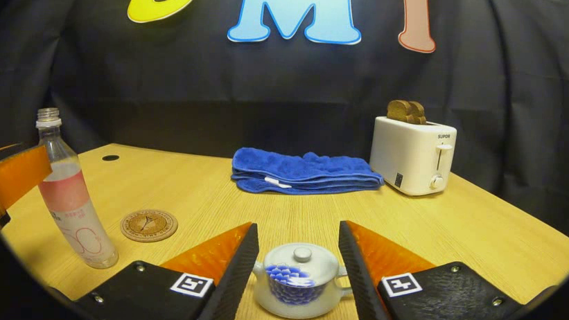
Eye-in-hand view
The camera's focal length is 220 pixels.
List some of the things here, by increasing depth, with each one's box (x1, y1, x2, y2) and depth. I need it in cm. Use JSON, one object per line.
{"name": "white ceramic pot", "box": [253, 242, 352, 319], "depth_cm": 11.2}
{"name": "round wooden coaster", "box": [121, 210, 177, 242], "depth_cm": 23.0}
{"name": "white toaster", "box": [369, 116, 457, 196], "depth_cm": 39.5}
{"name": "blue towel", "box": [231, 148, 384, 195], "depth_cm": 46.3}

